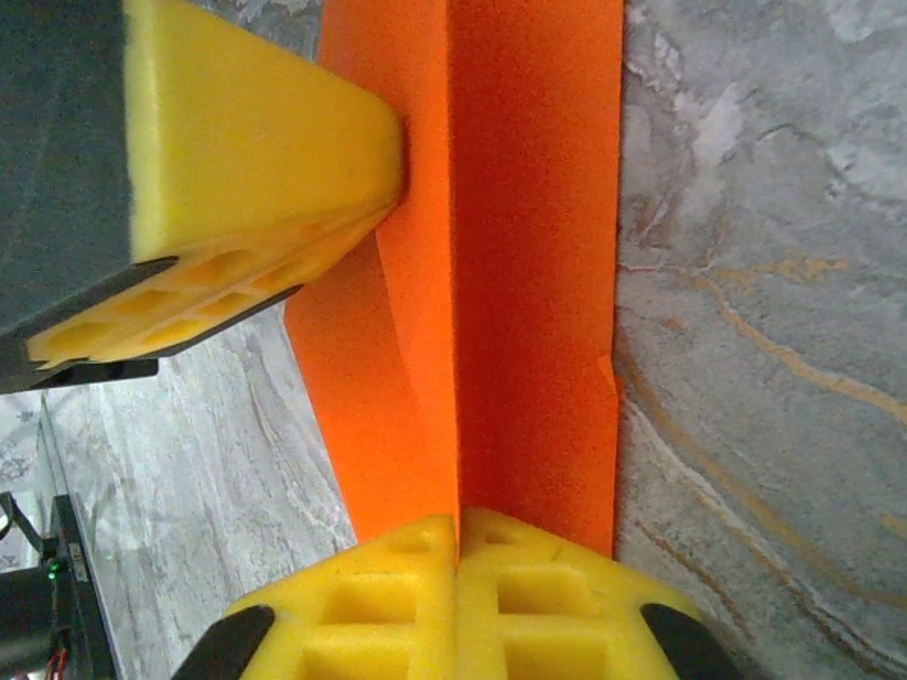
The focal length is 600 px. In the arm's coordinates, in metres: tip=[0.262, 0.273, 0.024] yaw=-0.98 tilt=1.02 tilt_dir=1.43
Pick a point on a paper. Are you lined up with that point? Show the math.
Paper: pixel (531, 254)
Spot straight below the gripper: (502, 532)
Gap right in the picture: about 0.015 m
Gap up in the picture: about 0.043 m
Picture right, in the arm's axes = (cos(yaw), sin(yaw)) = (cos(-0.98), sin(-0.98)) = (0.557, -0.830)
Picture up, in the arm's axes = (-sin(yaw), cos(yaw)) = (0.830, 0.557)
Move = gap right * picture right + gap up * picture up = 0.015 * (0.557, -0.830) + 0.043 * (0.830, 0.557) = (0.044, 0.012) m
New position = tip + move = (0.262, 0.273) + (0.044, 0.012) = (0.306, 0.285) m
Distance to move = sqrt(0.044^2 + 0.012^2) = 0.046 m
Lined up (within 0.02 m)? 0.046 >= 0.02, so no
